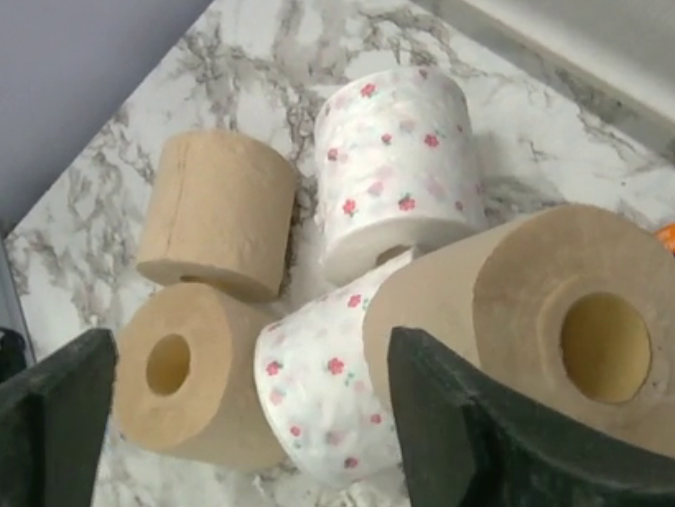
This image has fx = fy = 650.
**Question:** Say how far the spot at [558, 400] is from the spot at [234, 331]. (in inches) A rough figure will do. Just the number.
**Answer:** 9

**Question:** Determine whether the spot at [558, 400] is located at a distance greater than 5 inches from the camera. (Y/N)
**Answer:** Y

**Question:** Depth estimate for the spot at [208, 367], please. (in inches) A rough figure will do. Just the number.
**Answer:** 16

